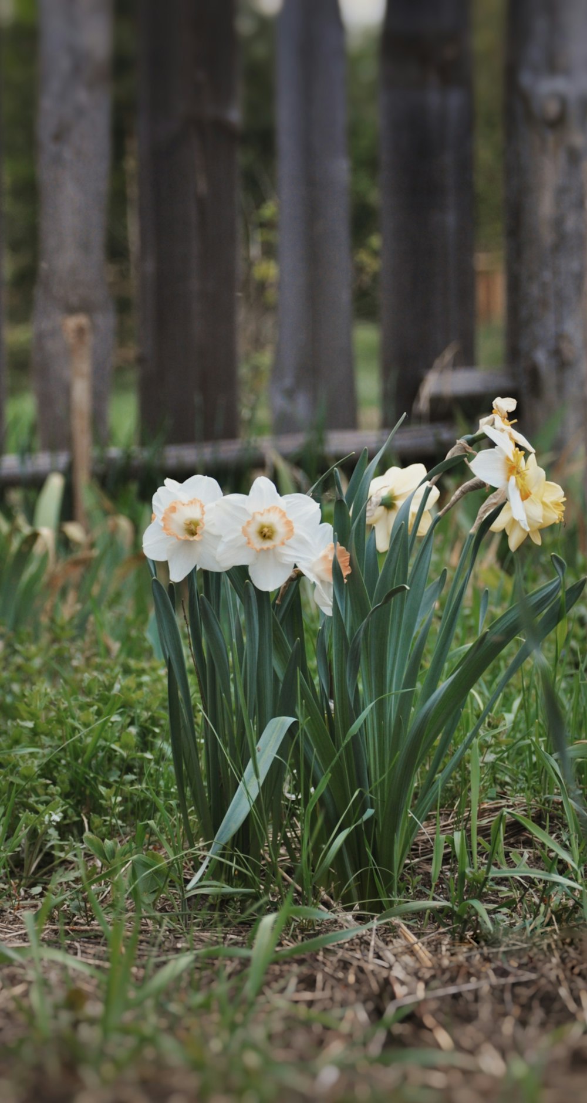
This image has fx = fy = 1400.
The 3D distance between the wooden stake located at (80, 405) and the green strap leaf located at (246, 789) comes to 1.32 meters.
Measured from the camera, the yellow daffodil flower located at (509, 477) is 1.09 meters away.
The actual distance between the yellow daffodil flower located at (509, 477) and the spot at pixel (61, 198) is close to 1.70 meters.
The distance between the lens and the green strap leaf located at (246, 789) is 1.09 meters.
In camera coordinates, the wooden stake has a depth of 2.30 meters.
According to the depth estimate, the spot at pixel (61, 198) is 2.57 meters from the camera.
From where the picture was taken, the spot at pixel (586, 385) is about 2.39 meters away.
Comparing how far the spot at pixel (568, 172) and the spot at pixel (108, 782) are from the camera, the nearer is the spot at pixel (108, 782).
